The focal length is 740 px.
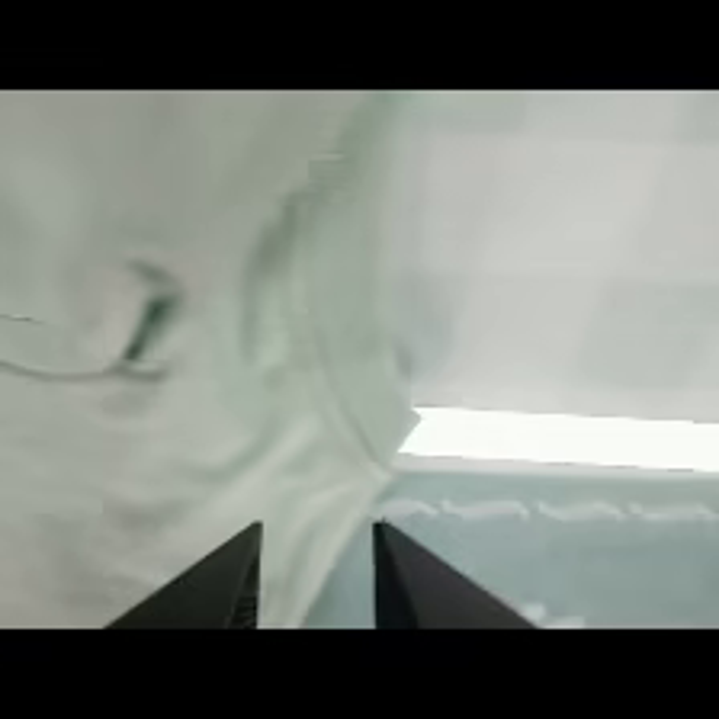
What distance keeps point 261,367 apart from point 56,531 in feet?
0.389

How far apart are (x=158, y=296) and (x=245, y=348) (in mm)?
33

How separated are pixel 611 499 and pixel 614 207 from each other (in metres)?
0.124

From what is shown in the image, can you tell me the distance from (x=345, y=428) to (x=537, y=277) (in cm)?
8.5

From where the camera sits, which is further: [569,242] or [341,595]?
[341,595]

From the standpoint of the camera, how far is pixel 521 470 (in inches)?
11.00

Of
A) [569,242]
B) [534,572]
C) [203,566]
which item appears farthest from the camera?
[534,572]

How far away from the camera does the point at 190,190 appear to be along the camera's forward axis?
21.2cm

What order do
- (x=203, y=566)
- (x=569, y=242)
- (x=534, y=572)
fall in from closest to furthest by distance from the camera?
(x=203, y=566) < (x=569, y=242) < (x=534, y=572)

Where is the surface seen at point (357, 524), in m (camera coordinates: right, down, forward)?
(0.019, 0.050, 0.297)

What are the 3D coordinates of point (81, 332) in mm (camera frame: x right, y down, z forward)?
(-76, -22, 242)

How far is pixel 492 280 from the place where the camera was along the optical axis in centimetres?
23.0

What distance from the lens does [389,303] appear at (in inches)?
9.25

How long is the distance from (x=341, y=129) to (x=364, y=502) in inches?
5.69

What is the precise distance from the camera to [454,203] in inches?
8.44

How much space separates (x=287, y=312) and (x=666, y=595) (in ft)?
0.709

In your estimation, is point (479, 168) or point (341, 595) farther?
point (341, 595)

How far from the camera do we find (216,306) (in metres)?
0.236

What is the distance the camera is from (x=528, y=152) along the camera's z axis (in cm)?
20.5

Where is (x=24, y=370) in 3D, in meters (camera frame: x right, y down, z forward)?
(-0.098, -0.010, 0.251)

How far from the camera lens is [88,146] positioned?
205mm

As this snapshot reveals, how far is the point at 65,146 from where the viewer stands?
8.08 inches
